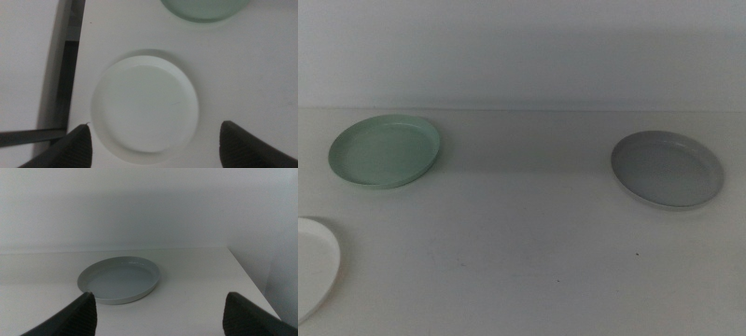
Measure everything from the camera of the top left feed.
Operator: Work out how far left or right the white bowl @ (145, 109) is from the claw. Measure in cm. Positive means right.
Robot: -1.0
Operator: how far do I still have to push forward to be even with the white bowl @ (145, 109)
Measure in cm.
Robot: 23.1
